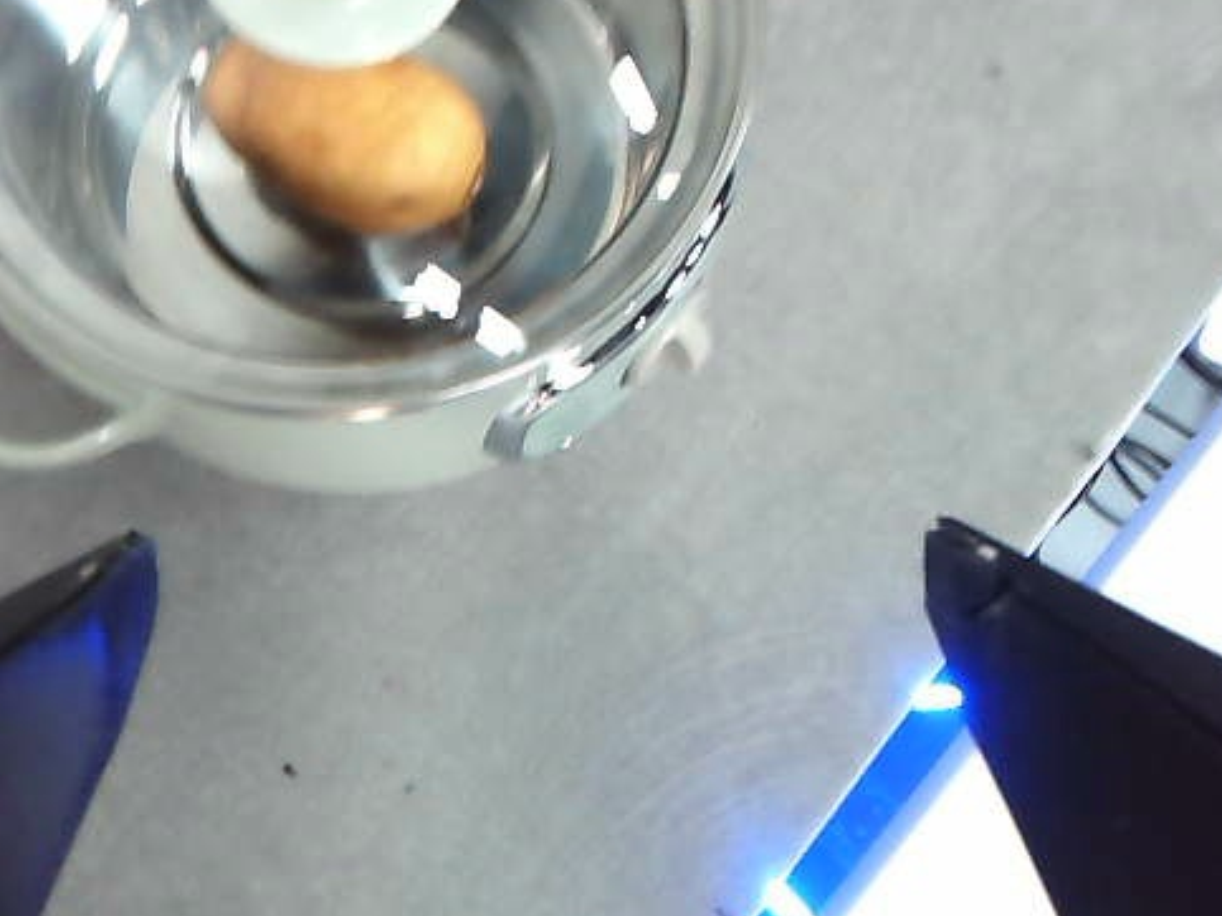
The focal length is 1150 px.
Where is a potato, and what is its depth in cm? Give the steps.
Pixel: (375, 150)
Opposite edges: (220, 130), (484, 154)
Apparent span = sqrt((484 - 220)^2 + (154 - 130)^2) = 265 px
Actual span ≈ 8.4 cm
Depth = focal length * actual span / apparent span = 1150 * 8.4 / 265 = 36.5 cm
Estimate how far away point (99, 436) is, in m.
0.310
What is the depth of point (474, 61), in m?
0.449
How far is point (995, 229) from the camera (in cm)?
47.3
